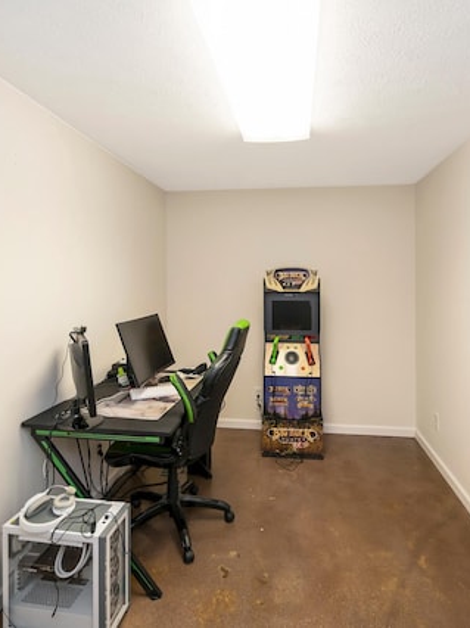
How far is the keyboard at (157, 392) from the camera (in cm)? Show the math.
Opposite edges: (129, 391), (177, 391)
True size: about 29.0 cm
Apparent size = 177 - 129 = 48 px
Focal length: about 360 px
Depth = focal length * true size / apparent size = 360 * 29.0 / 48 = 217.5 cm
